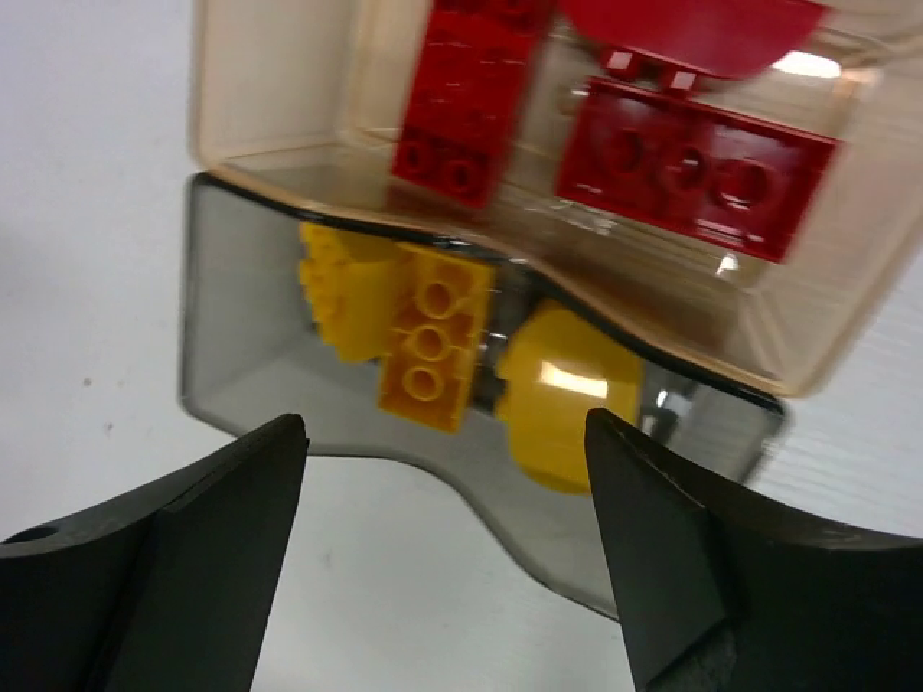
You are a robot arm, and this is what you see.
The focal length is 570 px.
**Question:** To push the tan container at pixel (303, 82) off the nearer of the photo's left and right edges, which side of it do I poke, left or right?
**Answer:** right

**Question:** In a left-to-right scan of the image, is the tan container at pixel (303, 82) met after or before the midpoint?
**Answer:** before

